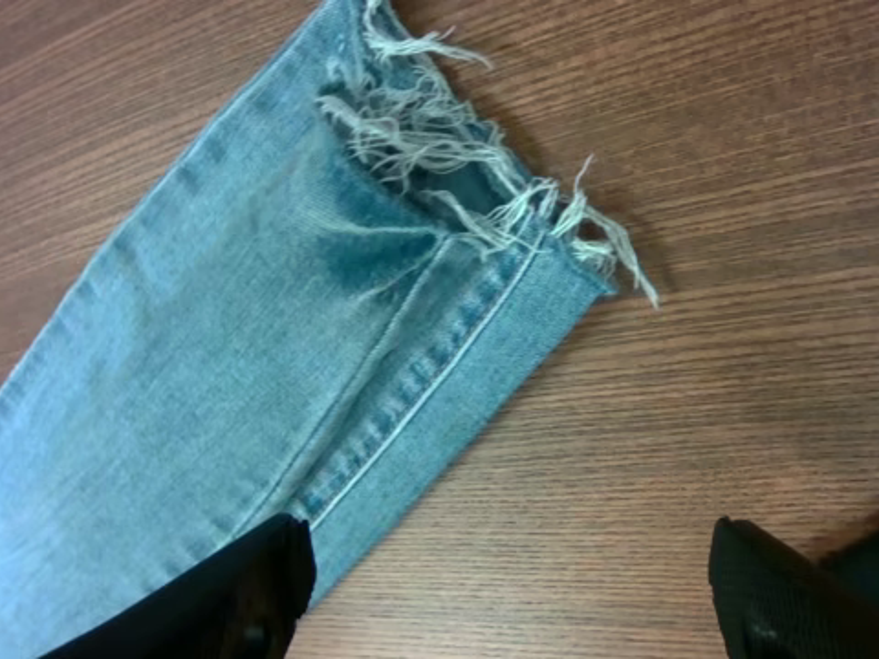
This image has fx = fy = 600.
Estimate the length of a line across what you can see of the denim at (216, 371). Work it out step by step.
Actual span ≈ 15.9 cm
Opposite edges: (102, 246), (375, 543)
Apparent span = √((375 − 102)² + (543 − 246)²) = 403 px
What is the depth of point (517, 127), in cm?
17.2
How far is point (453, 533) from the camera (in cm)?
19.8
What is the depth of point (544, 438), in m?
0.182
